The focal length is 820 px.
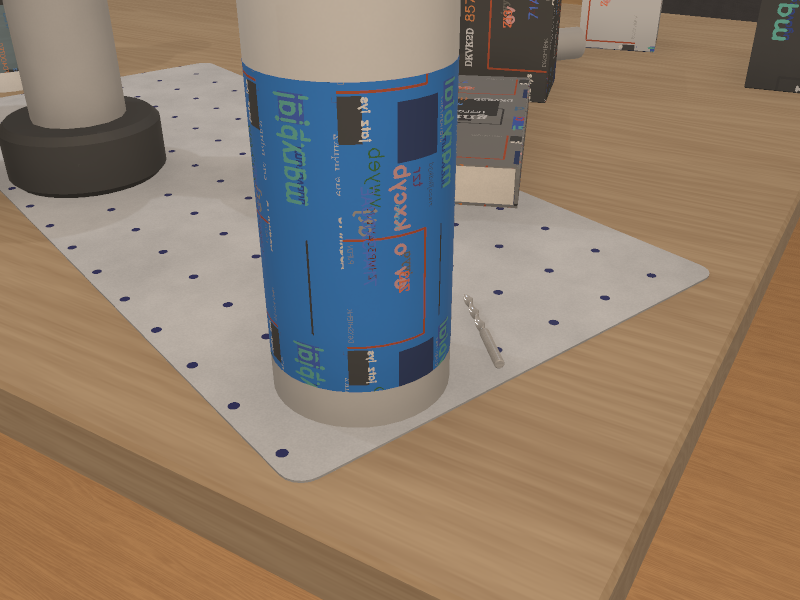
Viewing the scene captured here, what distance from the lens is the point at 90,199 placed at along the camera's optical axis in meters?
0.46

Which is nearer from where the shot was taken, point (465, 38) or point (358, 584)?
point (358, 584)

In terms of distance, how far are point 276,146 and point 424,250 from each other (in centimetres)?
5.6

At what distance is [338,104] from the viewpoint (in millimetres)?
226

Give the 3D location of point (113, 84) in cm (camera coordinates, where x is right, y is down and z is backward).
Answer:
(-16.1, -12.1, -46.2)

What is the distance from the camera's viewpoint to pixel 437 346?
0.28m

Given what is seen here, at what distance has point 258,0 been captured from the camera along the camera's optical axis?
0.22 meters

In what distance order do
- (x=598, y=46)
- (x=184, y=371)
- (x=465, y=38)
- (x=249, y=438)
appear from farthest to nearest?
(x=598, y=46), (x=465, y=38), (x=184, y=371), (x=249, y=438)

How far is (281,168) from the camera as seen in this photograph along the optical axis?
9.55 inches

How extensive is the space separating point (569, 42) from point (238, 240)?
42.3 centimetres

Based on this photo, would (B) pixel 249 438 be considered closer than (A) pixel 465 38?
Yes

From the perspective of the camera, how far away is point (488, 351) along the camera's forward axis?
0.32 meters

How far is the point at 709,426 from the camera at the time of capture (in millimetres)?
1611

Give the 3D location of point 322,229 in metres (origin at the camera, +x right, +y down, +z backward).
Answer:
(-0.023, -0.021, -0.246)

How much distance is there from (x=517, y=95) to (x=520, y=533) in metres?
0.37

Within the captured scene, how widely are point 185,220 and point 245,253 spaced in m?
0.05

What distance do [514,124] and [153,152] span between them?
0.699 ft

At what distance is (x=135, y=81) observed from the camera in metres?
0.67

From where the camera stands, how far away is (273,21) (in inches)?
8.70

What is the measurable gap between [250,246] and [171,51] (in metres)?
0.43

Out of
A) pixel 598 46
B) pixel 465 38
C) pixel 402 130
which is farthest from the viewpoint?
pixel 598 46

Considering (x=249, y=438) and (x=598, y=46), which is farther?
(x=598, y=46)

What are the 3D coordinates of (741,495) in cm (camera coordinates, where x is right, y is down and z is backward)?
(60.0, 34.3, -144.5)
